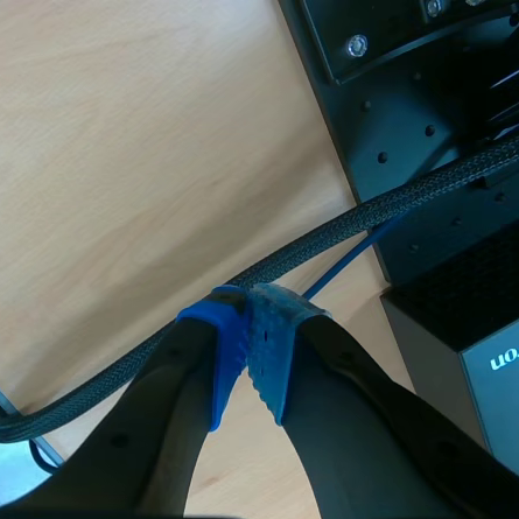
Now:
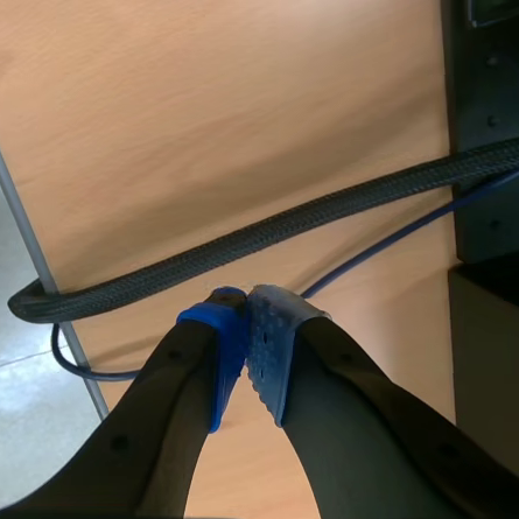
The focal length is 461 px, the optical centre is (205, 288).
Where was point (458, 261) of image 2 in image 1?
[388, 285]
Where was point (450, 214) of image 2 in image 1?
[371, 245]
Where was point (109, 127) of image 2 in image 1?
[19, 259]
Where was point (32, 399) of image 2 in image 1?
hidden
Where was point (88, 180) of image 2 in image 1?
[14, 309]
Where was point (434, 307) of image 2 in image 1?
[377, 329]
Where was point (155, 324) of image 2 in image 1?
hidden
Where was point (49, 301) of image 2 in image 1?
[13, 424]
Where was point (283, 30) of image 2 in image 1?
[159, 129]
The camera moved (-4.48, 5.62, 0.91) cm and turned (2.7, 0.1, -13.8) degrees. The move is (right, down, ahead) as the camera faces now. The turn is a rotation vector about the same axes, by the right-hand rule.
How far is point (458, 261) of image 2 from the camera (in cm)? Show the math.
In image 1: (388, 285)
Lens distortion: small
Corrected for the turn = (388, 285) rotated by (-2.7, -0.1, 13.8) degrees = (380, 350)
Disparity in y = 350 - 261 = 89 px
Pixels from centre = 350 - 288 = 62 px
Depth = (focal length * move down - pixels from centre * move ahead) / disparity = (461 * 5.62 - 62 * 0.91) / 89 = (2590.82 - 56.42) / 89 = 2534.4 / 89 = 28.5 cm
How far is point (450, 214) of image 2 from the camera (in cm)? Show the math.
In image 1: (371, 245)
Lens distortion: small
Corrected for the turn = (371, 245) rotated by (-2.7, -0.1, 13.8) degrees = (373, 307)
Disparity in y = 307 - 214 = 93 px
Pixels from centre = 307 - 288 = 19 px
Depth = (focal length * move down - pixels from centre * move ahead) / disparity = (461 * 5.62 - 19 * 0.91) / 93 = (2590.82 - 17.29) / 93 = 2573.53 / 93 = 27.7 cm
